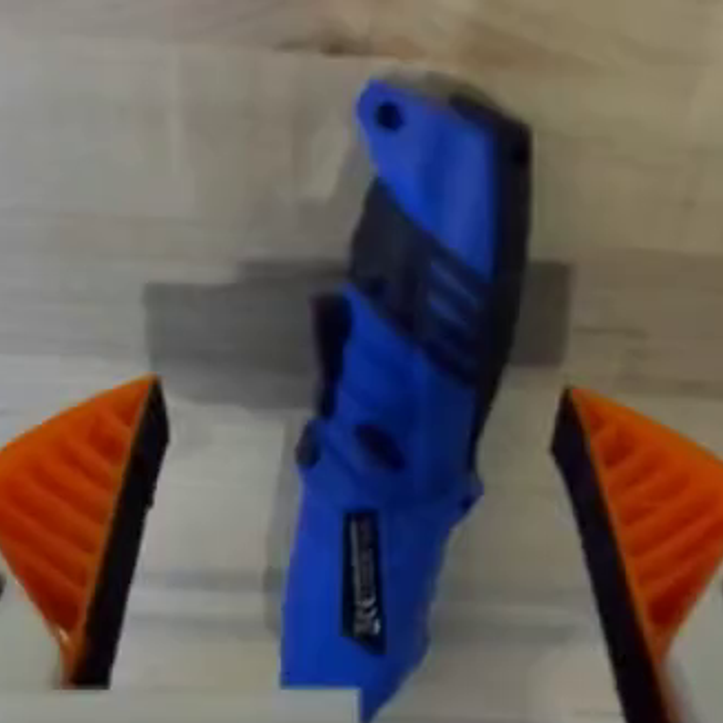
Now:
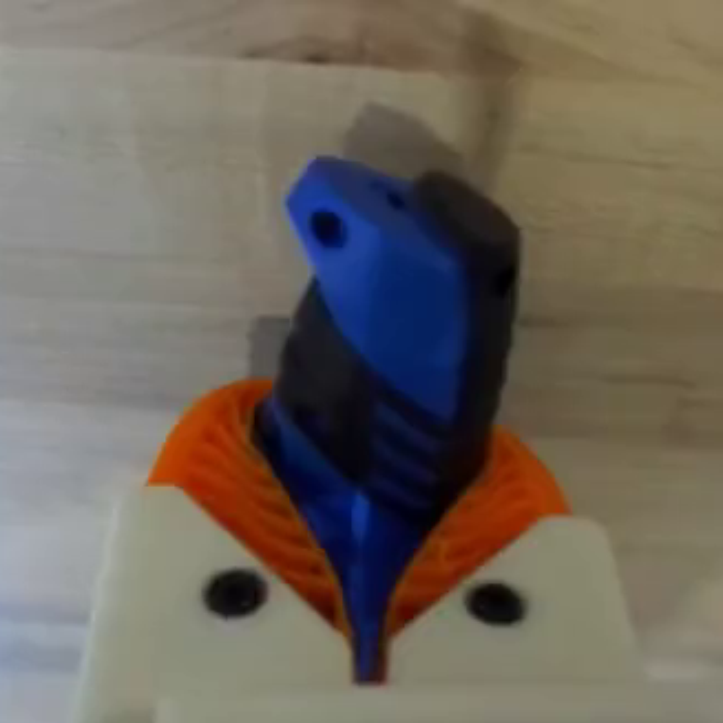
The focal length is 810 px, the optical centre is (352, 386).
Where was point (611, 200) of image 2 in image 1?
[572, 172]
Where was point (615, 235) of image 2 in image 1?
[576, 202]
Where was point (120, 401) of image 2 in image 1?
[152, 355]
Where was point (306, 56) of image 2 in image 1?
[326, 48]
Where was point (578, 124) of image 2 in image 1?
[544, 108]
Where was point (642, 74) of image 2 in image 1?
[594, 67]
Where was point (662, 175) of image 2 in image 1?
[612, 151]
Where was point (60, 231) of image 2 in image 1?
[110, 198]
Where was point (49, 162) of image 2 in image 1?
[106, 137]
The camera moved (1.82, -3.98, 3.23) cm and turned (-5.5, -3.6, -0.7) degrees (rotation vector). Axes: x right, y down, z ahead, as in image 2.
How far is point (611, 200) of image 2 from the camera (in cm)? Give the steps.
Match in image 1: (572, 172)
Lens distortion: small
Corrected for the turn = (572, 172) rotated by (5.5, 3.6, 0.7) degrees = (639, 84)
Disparity in y = 84 - 200 = -116 px
Pixels from centre = 84 - 386 = -302 px
Depth = (focal length * move down - pixels from centre * move ahead) / disparity = (810 * (-3.98) - (-302) * 3.23) / (-116) = (-3223.8 - (-975.46)) / (-116) = -2248.34 / (-116) = 19.4 cm
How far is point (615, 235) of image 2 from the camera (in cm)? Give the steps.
Match in image 1: (576, 202)
Lens distortion: small
Corrected for the turn = (576, 202) rotated by (5.5, 3.6, 0.7) degrees = (642, 117)
Disparity in y = 117 - 235 = -118 px
Pixels from centre = 117 - 386 = -269 px
Depth = (focal length * move down - pixels from centre * move ahead) / disparity = (810 * (-3.98) - (-269) * 3.23) / (-118) = (-3223.8 - (-868.87)) / (-118) = -2354.93 / (-118) = 20.0 cm
